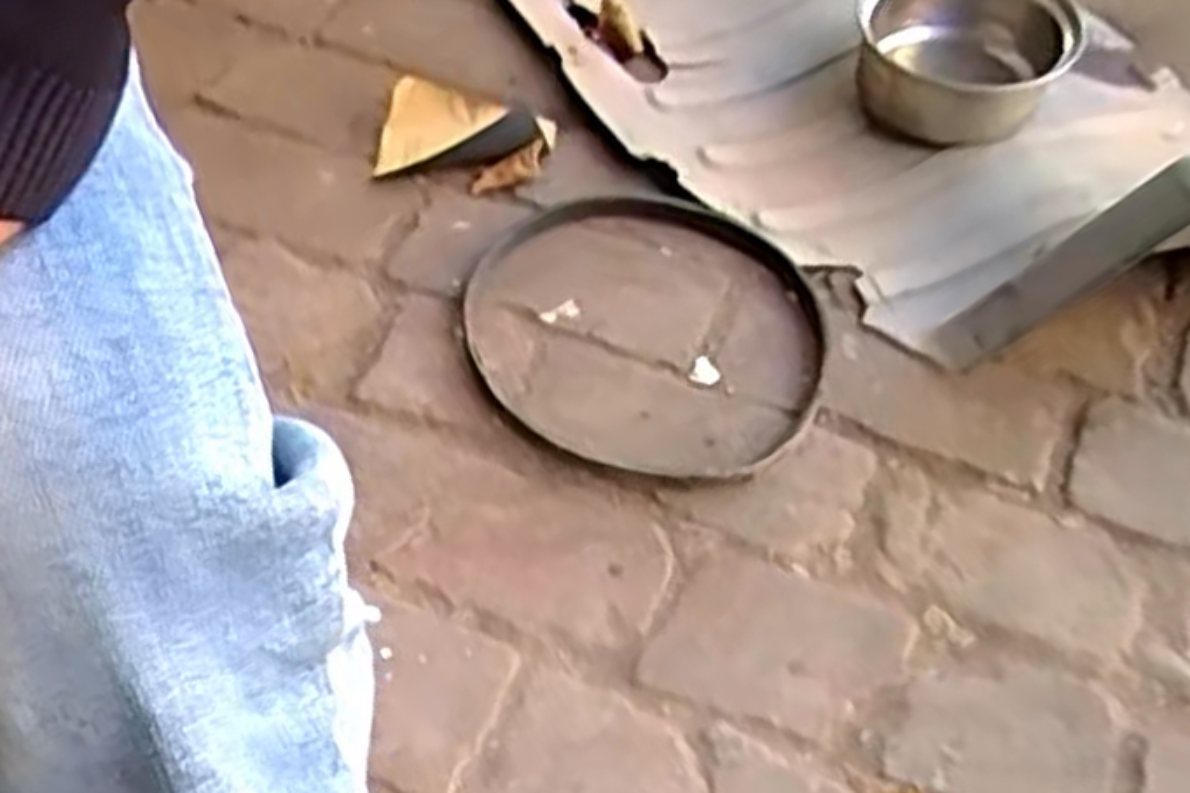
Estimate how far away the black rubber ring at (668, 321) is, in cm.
93.3
